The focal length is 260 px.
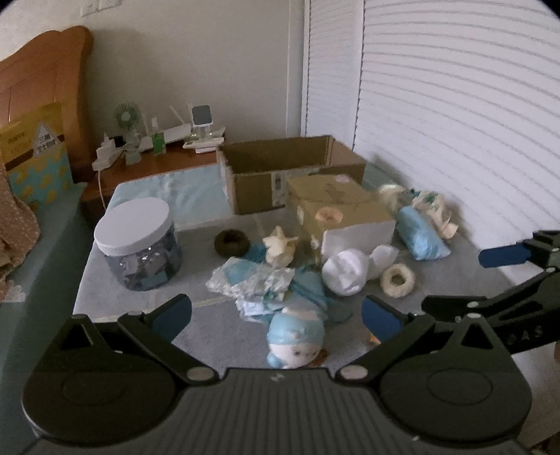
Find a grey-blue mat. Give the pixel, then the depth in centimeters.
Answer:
(217, 336), 23.0 centimeters

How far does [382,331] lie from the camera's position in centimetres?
10.9

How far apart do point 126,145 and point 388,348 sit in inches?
35.41

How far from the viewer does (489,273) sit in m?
0.28

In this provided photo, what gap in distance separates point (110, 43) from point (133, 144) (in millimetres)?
474

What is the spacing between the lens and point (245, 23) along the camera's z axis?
0.77 m

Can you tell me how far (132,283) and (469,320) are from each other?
1.005ft

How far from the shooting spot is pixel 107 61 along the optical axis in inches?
26.43

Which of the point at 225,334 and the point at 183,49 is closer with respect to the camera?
the point at 225,334

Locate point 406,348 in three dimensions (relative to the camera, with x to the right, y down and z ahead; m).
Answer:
(0.040, 0.035, 0.068)

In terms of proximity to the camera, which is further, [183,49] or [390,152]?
[183,49]

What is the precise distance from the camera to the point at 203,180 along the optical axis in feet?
1.60

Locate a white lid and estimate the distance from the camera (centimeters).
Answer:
[138,242], 23.7 centimeters

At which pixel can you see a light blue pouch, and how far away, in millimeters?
(420, 238), 298 millimeters

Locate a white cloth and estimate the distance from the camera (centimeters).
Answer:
[345, 270], 25.7 centimeters

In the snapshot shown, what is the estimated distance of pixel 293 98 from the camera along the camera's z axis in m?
1.00

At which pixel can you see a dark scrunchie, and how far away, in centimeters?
(231,242), 33.5 centimeters

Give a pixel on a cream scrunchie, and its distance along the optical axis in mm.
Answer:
[397,280], 283 mm

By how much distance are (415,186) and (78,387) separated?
552 millimetres

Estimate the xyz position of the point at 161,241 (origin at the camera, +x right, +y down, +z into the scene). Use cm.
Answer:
(-12.5, 0.7, 26.3)

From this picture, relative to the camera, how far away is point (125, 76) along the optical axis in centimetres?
74.1

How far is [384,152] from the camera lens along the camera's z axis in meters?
0.54

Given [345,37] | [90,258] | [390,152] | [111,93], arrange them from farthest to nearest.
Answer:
[111,93], [345,37], [390,152], [90,258]
